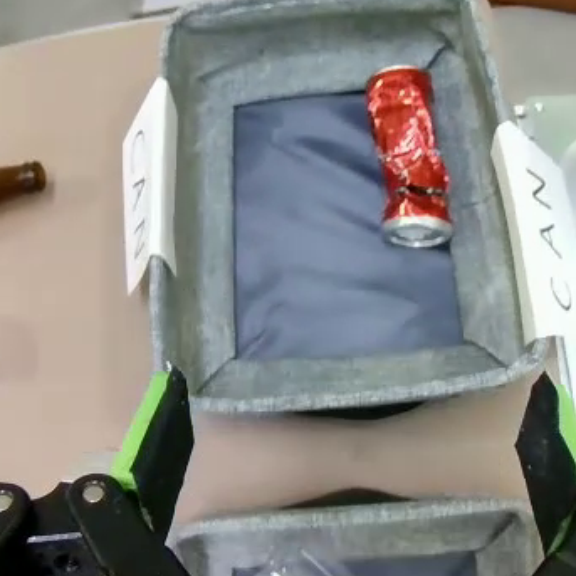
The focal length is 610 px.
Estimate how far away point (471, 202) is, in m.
0.425
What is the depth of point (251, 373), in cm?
40.1
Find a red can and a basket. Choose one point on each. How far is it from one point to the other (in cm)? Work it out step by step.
Red can: at (408, 151), depth ~ 41.6 cm
Basket: at (329, 368), depth ~ 39.9 cm
Offset in the image plane ~ 15.7 cm
Depth offset = 41.6 - 39.9 = 1.7 cm
Distance = sqrt(offset in the image plane**2 + depth offset**2) = sqrt(15.7**2 + 1.7**2) = 15.8 cm
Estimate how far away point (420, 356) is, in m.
0.398
